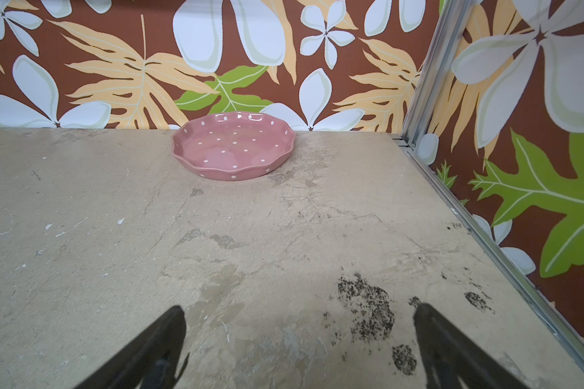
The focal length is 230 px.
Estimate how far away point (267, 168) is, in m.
0.330
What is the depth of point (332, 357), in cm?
17.4
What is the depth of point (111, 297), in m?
0.198
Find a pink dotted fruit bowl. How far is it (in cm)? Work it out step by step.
Location: (231, 146)
Edge pixels: (172, 146), (293, 146)
Apparent span = 293 - 172 = 121 px
True span ≈ 18.6 cm
Depth = focal length * true span / apparent span = 230 * 18.6 / 121 = 35.4 cm
